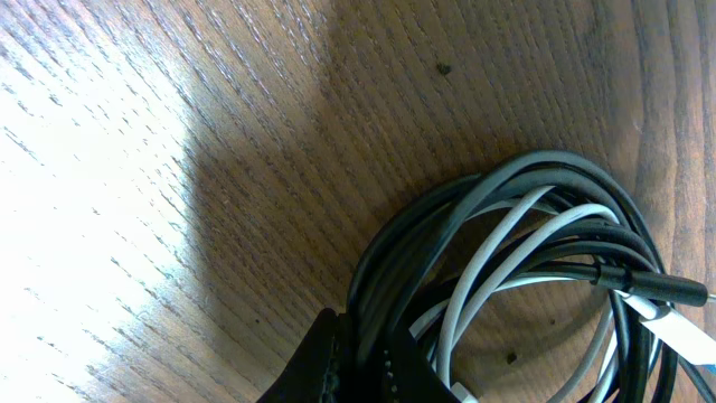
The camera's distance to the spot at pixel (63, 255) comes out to 8.1 centimetres.
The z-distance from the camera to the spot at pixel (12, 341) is 8.5 centimetres.
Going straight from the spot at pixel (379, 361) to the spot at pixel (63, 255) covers 7.4 centimetres.
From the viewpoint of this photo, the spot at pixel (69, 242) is 8.0 centimetres away.
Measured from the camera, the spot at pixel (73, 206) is 7.8 centimetres away.
